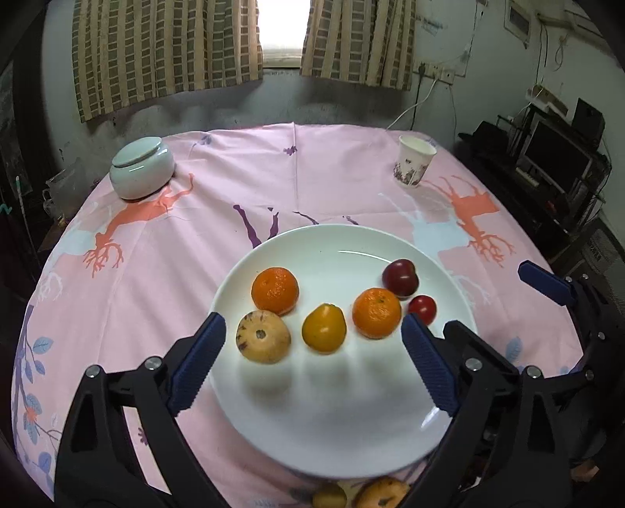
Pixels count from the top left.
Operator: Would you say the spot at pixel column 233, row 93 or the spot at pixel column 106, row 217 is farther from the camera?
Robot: the spot at pixel column 233, row 93
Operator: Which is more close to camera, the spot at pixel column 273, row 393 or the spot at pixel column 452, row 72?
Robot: the spot at pixel column 273, row 393
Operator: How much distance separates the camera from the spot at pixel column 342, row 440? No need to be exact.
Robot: 15 cm
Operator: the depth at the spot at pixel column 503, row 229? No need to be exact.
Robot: 33 cm
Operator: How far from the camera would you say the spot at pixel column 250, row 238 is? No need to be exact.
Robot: 30 cm
